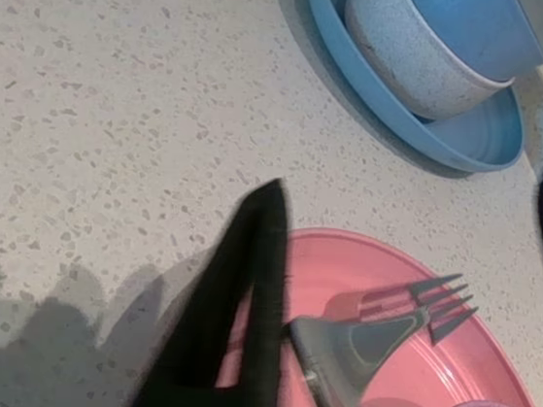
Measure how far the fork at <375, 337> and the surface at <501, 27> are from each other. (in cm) 18.5 cm
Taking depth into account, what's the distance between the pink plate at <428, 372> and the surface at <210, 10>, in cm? 20.6 cm
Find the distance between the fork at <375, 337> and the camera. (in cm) 27.0 cm
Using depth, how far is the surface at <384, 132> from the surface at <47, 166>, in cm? 20.5 cm
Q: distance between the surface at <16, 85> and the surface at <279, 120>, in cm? 12.3 cm
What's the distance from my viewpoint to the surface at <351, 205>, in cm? 31.9 cm
